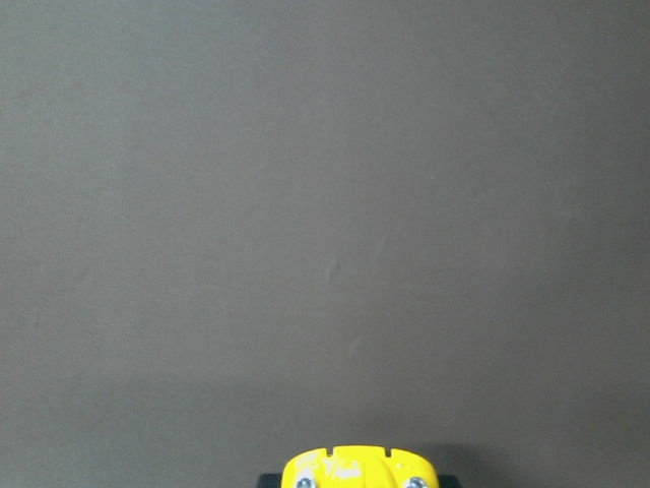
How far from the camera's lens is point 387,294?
184mm

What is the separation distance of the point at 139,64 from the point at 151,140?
3.1cm

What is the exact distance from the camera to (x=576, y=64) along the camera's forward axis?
0.583ft

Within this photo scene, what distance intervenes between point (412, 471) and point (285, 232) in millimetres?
96

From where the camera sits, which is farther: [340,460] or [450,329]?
[450,329]

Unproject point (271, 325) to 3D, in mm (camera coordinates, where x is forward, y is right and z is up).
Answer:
(188, -21, -31)

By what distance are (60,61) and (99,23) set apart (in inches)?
0.88

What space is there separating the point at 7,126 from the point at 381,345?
0.18 m

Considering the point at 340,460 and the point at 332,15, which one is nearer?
the point at 340,460

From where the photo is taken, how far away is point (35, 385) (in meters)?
0.20

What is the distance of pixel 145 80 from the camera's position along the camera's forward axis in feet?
0.63

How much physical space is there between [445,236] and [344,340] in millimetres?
56

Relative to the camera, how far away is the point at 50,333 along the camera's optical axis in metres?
0.20

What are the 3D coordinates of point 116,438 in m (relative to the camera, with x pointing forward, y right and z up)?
(0.194, -0.086, -0.079)

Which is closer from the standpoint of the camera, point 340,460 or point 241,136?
point 340,460

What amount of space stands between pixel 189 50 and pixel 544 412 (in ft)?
0.65

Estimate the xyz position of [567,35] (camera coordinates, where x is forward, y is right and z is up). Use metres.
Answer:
(0.178, 0.091, 0.080)

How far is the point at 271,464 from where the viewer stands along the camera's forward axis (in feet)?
0.62

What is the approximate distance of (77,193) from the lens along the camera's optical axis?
195 millimetres

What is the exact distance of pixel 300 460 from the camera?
0.14 meters

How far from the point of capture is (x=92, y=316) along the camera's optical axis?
0.20m
